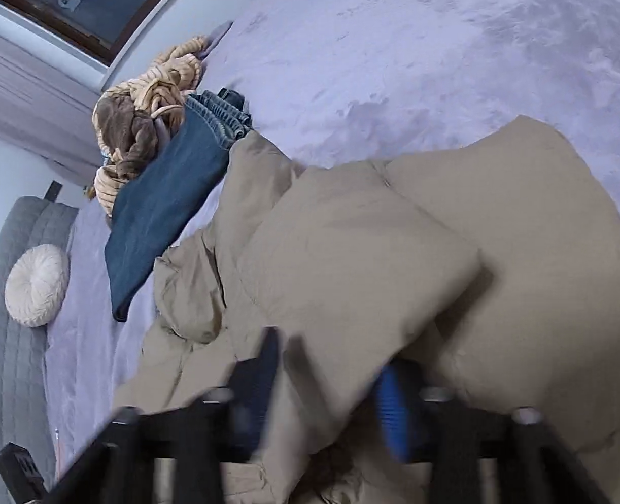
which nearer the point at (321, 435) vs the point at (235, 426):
the point at (235, 426)
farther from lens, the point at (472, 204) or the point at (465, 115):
the point at (465, 115)
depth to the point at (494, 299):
10.4 cm
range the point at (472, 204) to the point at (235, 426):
12.6 cm
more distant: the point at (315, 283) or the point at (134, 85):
the point at (134, 85)
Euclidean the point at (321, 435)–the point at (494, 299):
8.9 cm
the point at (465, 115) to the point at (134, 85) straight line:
86.3 cm
